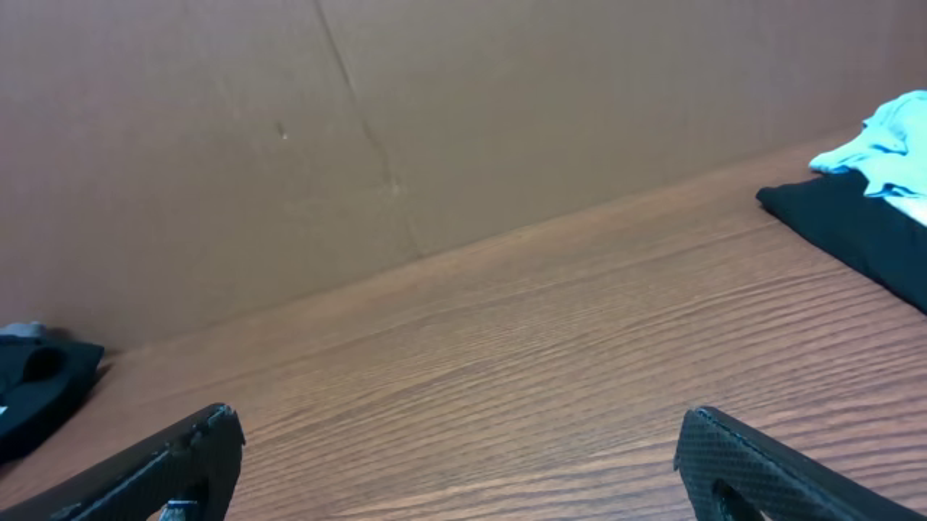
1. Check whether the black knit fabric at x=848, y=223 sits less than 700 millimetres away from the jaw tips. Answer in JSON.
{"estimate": true}
